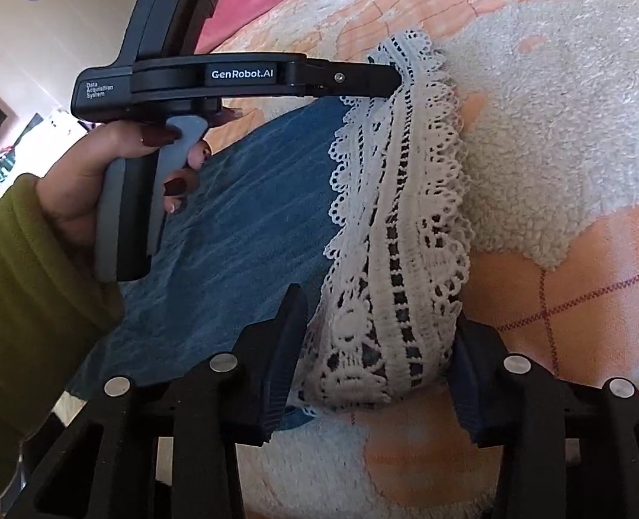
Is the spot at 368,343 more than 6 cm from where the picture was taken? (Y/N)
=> Y
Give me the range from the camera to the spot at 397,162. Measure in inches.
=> 5.1 in
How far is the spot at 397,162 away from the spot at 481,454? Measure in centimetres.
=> 10.8 cm
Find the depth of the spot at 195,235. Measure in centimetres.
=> 25.2 cm
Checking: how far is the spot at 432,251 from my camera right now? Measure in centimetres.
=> 10.1 cm
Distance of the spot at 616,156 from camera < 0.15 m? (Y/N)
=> Y
